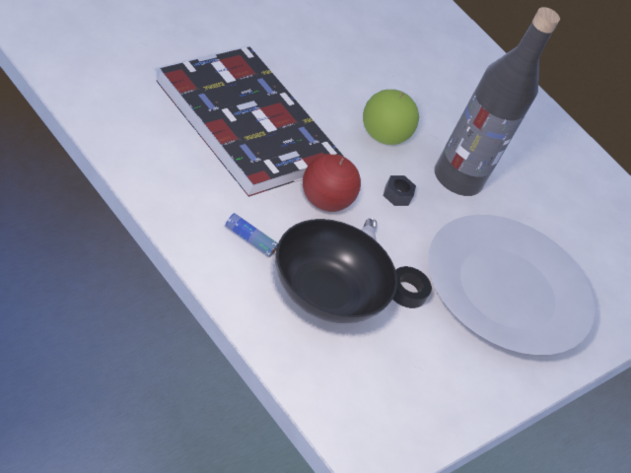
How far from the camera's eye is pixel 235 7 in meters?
1.99

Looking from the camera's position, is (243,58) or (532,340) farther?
(243,58)

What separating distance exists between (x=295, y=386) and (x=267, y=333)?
7.9 centimetres

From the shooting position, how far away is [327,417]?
5.020 feet

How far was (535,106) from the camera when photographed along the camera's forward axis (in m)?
2.06

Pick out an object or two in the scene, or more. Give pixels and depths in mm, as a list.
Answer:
- book (246, 118): 1795 mm

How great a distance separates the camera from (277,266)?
160.0 cm

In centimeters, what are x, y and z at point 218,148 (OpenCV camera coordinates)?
(-12.9, -11.7, 175.5)

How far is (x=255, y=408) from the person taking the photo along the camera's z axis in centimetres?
267.8

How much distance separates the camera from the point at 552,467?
110.94 inches

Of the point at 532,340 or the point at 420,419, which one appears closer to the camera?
the point at 420,419

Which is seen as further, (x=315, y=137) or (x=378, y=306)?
(x=315, y=137)

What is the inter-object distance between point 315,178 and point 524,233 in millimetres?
319

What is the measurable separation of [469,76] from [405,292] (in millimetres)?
516

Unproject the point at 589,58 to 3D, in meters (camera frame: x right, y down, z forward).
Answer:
(0.809, -0.526, 3.909)

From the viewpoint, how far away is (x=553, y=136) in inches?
79.72

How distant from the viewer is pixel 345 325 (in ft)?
5.36

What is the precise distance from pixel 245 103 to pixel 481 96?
322 mm
